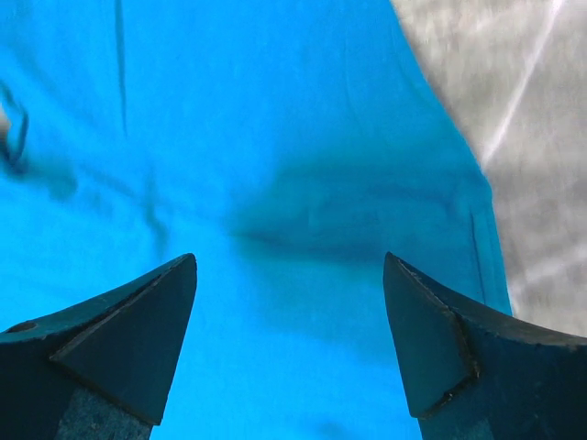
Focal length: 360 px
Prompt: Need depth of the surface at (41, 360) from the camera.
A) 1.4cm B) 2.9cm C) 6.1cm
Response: C) 6.1cm

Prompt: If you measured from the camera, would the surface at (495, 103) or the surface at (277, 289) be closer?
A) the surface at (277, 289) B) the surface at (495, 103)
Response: B) the surface at (495, 103)

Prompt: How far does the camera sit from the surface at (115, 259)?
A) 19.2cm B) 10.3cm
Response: A) 19.2cm

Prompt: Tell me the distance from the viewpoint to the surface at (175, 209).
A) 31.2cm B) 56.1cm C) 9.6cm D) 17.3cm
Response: D) 17.3cm

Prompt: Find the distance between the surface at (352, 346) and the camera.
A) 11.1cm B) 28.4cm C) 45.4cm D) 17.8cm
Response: D) 17.8cm

